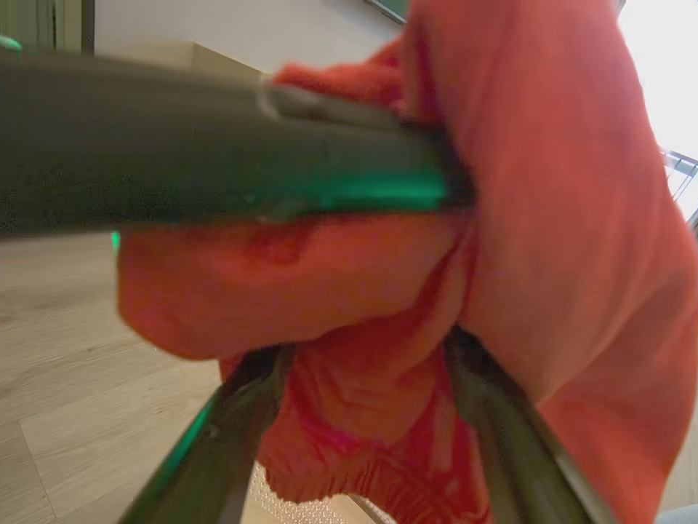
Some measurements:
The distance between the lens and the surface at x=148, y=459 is 55.3 cm.
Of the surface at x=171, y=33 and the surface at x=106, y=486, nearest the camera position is the surface at x=106, y=486.
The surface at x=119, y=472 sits 52.7 cm from the camera.
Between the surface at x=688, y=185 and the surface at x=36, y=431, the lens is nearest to the surface at x=36, y=431.
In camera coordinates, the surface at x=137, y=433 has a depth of 58.3 cm.
